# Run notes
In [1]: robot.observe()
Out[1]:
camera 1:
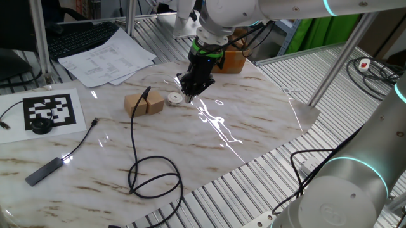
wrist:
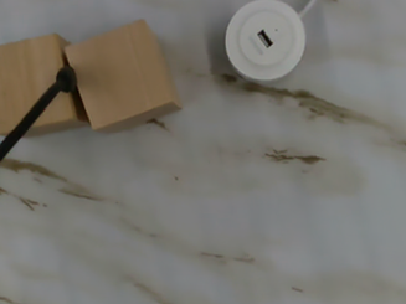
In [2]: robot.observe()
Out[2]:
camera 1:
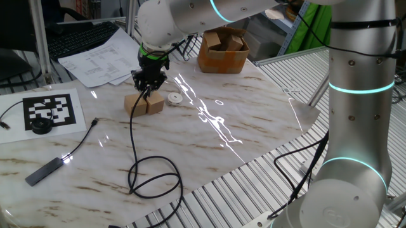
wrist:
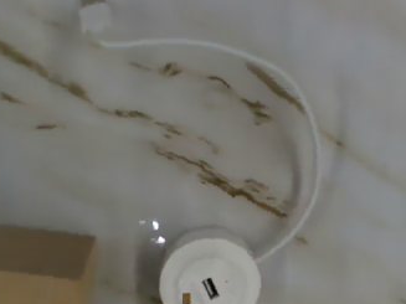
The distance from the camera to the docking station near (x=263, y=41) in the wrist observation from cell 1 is 42.2 centimetres.
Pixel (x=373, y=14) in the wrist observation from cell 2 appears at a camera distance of 30.6 centimetres.
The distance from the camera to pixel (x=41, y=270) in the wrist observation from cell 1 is 45.5 centimetres.
